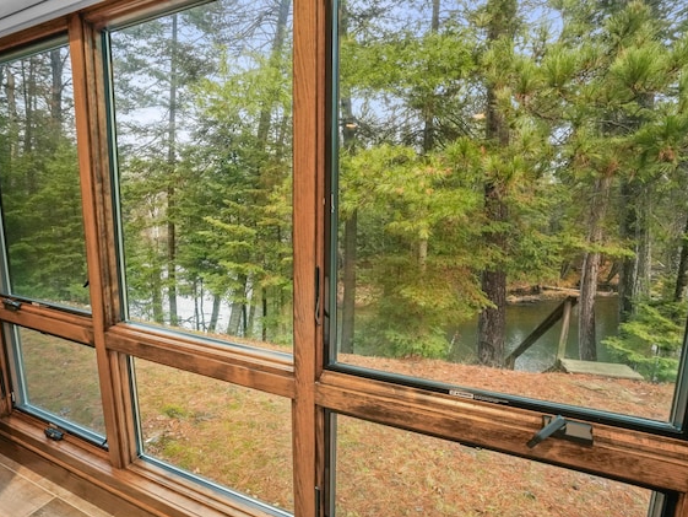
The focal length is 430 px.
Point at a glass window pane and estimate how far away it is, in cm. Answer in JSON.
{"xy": [33, 176], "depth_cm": 163.4}
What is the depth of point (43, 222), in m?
1.646
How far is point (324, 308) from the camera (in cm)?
110.7
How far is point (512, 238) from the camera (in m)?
0.988
